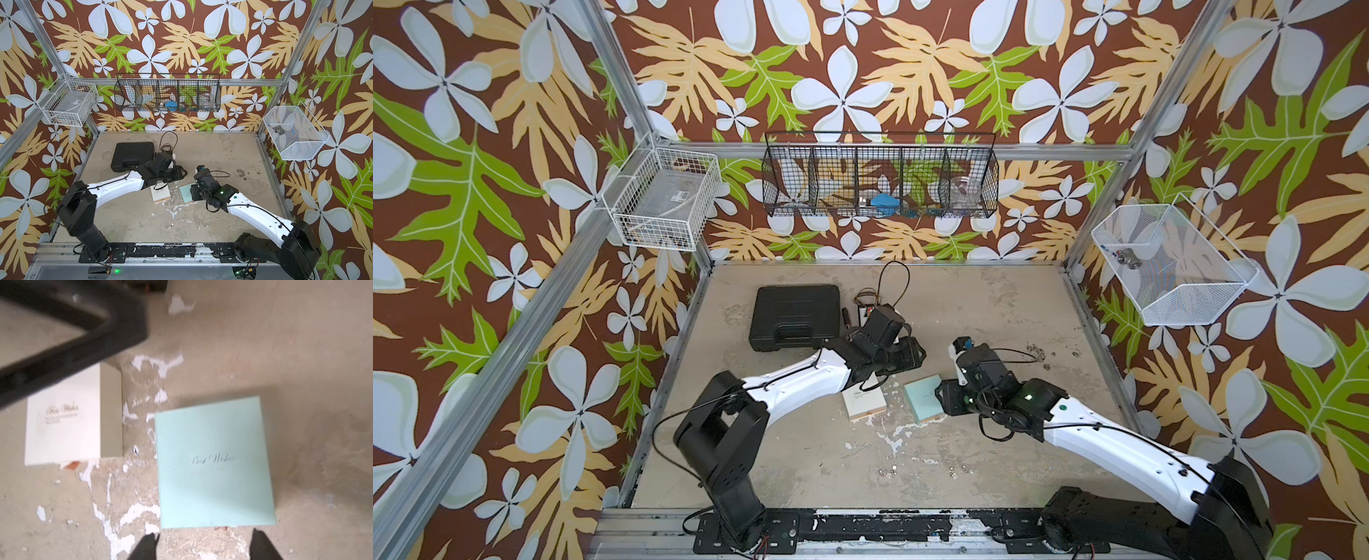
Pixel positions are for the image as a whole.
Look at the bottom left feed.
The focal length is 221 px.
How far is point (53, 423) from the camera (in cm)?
22.4
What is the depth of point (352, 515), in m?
0.18
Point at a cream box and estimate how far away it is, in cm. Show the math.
Pixel: (66, 426)
Edges: (26, 415), (122, 413)
Apparent span = sqrt((122 - 26)^2 + (415 - 413)^2) = 96 px
True span: about 10.0 cm
Distance from the camera = focal length * true span / apparent span = 221 * 10.0 / 96 = 23.0 cm
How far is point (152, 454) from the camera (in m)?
0.23
